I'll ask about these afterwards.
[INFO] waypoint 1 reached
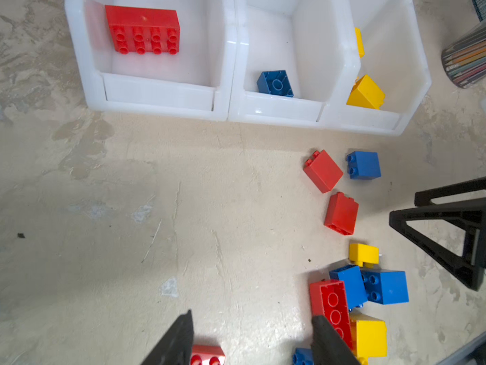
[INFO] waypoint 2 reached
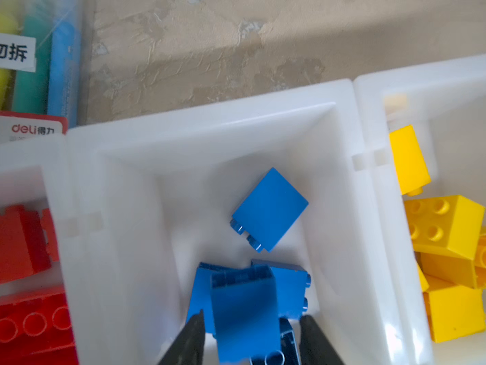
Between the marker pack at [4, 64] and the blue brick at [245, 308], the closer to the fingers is the blue brick.
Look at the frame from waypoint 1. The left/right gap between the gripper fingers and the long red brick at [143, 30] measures 10.2 cm left.
